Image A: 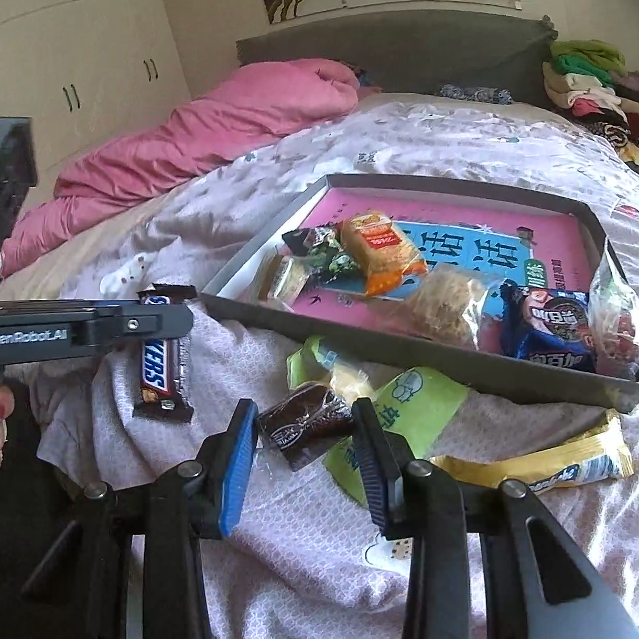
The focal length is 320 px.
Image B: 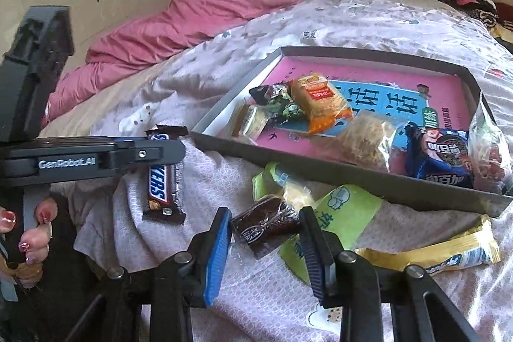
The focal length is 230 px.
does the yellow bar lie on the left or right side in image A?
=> right
